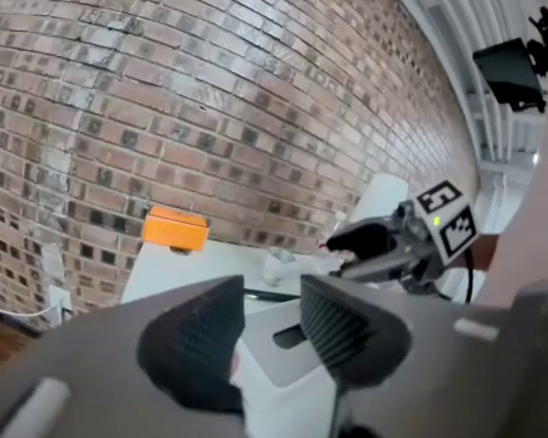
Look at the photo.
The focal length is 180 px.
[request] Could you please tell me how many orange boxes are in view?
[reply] There is one orange box in view.
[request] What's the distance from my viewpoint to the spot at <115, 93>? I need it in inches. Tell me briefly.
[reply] About 12.4 in.
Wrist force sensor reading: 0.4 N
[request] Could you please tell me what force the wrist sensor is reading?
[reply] The wrist force sensor is reading 0.4 N.
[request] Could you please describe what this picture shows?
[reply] A wide-angle view from a gripper shows its dark ridged fingers in front of a white surface with a few items on it, beside a brick wall, with another device bearing black-and-white square markers on the right.
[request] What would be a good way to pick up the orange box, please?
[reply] Close the fingers gently on two opposite sides of the box, so that it isn't crushed, and then lift it slowly.
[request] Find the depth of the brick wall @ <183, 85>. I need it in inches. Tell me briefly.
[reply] The camera is 15.2 in from the brick wall @ <183, 85>.
